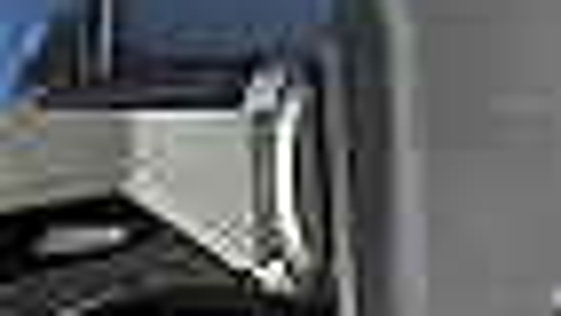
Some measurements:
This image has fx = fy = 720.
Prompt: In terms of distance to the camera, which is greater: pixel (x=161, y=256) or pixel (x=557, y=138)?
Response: Pixel (x=557, y=138)

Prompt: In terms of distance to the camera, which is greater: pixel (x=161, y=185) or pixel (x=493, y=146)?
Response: Pixel (x=493, y=146)

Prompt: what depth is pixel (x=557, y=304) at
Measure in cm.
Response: Around 46.7 cm

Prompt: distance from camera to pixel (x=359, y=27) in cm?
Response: Around 48.8 cm

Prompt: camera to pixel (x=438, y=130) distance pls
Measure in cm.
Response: Around 47.3 cm

